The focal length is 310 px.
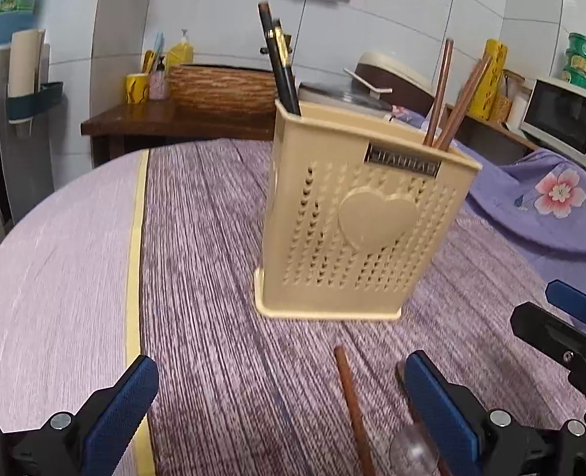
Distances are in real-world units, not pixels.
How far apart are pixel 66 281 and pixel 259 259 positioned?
0.618 feet

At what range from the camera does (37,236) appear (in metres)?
0.26

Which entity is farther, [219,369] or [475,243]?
[475,243]

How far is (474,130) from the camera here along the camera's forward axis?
1.15 m

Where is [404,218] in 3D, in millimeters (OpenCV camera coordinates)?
(76, -14, 201)

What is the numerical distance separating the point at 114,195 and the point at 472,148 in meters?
1.37

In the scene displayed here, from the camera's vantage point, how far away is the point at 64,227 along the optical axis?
11.07 inches

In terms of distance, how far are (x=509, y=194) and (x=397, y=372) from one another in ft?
2.54

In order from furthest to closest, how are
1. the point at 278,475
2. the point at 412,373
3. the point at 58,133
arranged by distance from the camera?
the point at 58,133 → the point at 278,475 → the point at 412,373

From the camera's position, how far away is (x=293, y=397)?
0.18 m

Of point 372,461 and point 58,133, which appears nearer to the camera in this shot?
point 372,461

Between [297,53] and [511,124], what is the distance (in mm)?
859

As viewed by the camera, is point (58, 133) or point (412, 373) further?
point (58, 133)

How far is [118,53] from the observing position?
30.41 inches

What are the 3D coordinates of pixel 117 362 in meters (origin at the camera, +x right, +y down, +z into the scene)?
(-0.120, 0.082, 0.175)

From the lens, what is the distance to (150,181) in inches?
15.38

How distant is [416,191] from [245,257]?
17.8cm

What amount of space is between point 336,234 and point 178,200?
0.807 ft

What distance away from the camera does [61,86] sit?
0.60 m

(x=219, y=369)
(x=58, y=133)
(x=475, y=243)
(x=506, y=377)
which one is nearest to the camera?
(x=219, y=369)

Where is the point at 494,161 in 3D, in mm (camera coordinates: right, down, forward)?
(807, -326, 1032)

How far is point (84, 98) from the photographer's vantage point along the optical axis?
683mm

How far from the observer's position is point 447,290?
320 mm
